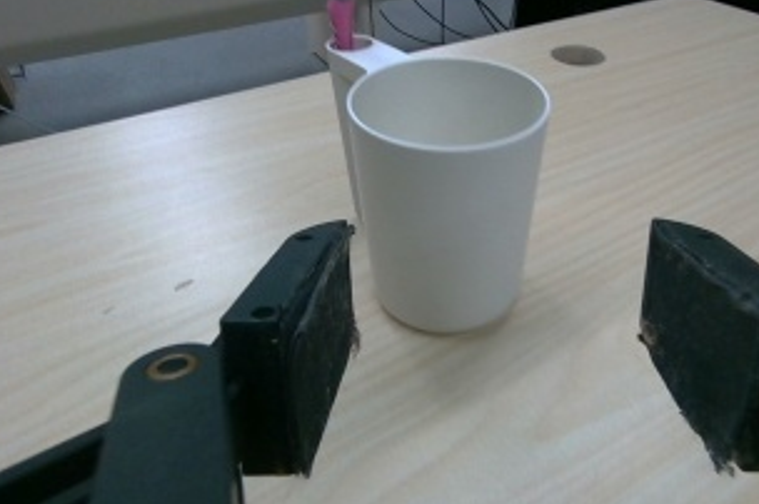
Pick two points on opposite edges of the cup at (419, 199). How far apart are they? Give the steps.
Real span: about 11.5 cm
Endpoints: (399, 321), (444, 58)
Span in pixels = sqrt((444 - 399)^2 + (321 - 58)^2) = 267 px
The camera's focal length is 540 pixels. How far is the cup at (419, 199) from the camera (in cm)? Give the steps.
Depth = focal length * real span / span in pixels = 540 * 11.5 / 267 = 23.3 cm
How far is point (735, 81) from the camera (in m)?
0.450
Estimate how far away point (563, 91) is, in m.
0.432
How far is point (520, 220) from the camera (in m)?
0.211
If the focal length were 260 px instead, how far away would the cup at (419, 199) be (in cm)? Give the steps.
Depth = focal length * real span / span in pixels = 260 * 11.5 / 267 = 11.2 cm
